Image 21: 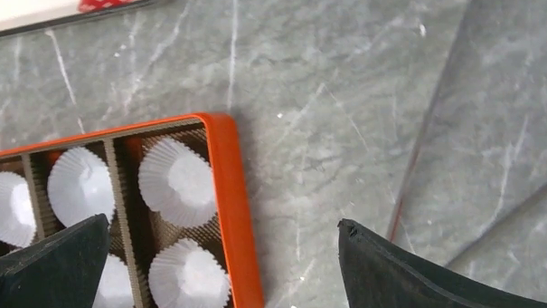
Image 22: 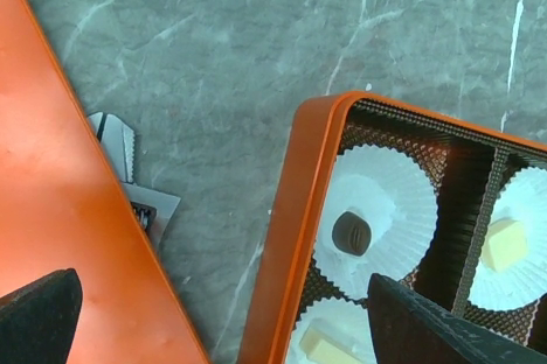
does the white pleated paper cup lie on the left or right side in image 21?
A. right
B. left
B

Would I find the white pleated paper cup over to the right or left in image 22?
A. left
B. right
B

